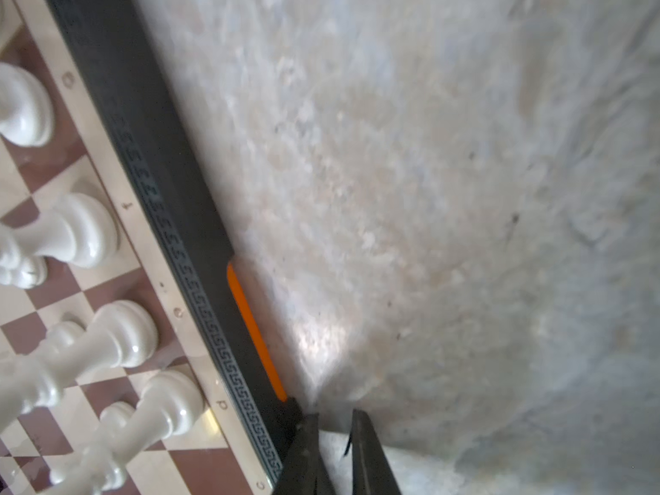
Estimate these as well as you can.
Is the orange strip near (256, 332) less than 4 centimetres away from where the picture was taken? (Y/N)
N
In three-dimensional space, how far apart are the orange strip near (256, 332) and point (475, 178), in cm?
7.4 centimetres
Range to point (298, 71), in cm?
7.2 centimetres
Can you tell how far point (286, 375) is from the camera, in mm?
94 millimetres
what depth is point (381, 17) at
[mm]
65 millimetres
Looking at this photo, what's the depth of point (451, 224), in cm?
6.9 centimetres
